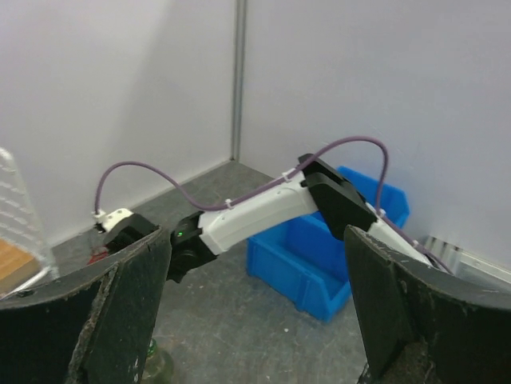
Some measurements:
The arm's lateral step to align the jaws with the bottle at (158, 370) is 13 centimeters to the left.
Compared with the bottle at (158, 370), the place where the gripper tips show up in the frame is higher.
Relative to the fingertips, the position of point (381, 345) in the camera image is lower.
